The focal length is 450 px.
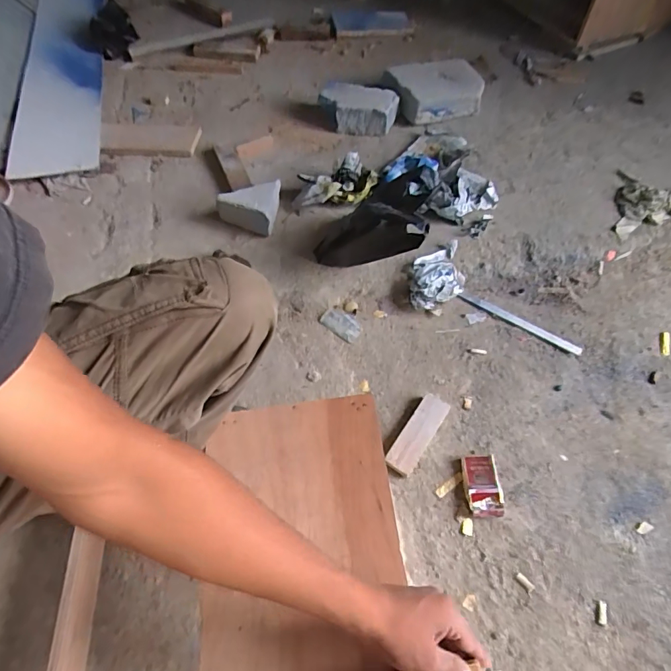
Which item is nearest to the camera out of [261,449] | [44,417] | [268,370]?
[44,417]

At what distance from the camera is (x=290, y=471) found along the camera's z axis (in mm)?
544

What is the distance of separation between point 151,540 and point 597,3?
1.93 m

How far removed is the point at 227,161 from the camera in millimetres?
1112

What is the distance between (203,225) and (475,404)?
712mm

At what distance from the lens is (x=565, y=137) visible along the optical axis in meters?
1.25

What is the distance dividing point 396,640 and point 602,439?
0.60m

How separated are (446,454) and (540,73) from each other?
1.31 meters

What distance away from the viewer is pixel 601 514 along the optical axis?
725mm

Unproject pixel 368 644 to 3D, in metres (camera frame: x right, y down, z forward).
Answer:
(0.033, 0.311, 0.448)

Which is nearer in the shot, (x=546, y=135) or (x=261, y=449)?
(x=261, y=449)

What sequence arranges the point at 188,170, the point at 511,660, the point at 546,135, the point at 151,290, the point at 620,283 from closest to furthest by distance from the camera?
the point at 151,290, the point at 511,660, the point at 620,283, the point at 188,170, the point at 546,135

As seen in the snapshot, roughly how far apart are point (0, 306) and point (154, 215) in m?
0.91

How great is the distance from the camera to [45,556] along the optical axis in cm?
69.0

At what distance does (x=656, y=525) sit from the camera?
28.18 inches

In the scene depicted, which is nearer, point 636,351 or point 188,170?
point 636,351

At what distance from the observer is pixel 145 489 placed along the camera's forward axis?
0.30 meters

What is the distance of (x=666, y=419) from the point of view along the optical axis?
2.656 ft

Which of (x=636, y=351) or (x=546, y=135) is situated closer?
(x=636, y=351)

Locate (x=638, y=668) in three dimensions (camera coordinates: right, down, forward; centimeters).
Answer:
(42.7, 46.9, 62.6)

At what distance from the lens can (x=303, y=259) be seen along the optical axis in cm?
96.5

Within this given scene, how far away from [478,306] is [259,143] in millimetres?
697

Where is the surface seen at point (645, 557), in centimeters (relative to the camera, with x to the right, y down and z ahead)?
(48.3, 34.6, 69.4)
